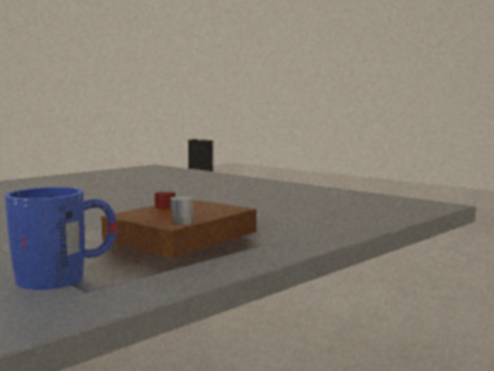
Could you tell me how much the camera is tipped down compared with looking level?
9 degrees
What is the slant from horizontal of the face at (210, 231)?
90 degrees
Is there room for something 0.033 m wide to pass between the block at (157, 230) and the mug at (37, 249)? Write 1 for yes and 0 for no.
1
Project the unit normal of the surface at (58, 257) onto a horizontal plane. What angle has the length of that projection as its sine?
86 degrees
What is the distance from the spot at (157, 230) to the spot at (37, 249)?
0.168 m
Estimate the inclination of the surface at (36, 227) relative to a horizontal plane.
89 degrees
